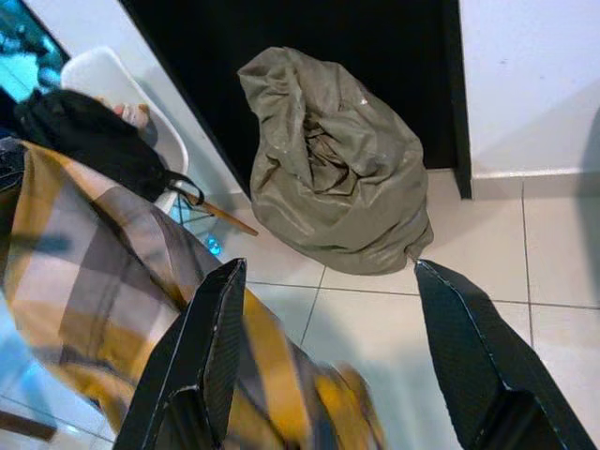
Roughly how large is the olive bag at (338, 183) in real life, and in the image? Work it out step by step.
True span ≈ 58.7 cm
Endpoints: (327, 62), (347, 273)
Apparent span = √((347 − 327)² + (273 − 62)²) = 212 px
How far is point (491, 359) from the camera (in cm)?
7.1
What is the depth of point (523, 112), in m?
0.906
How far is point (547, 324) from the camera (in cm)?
84.2
